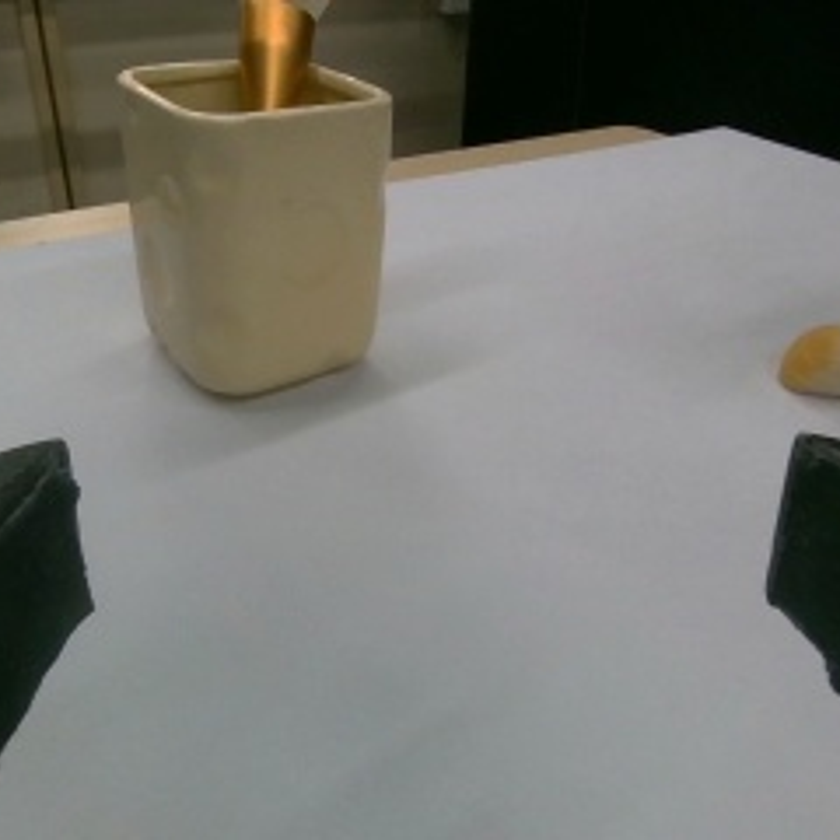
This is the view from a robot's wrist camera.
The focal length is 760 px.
Measured across, the cream square cup comes to 9.4 cm.
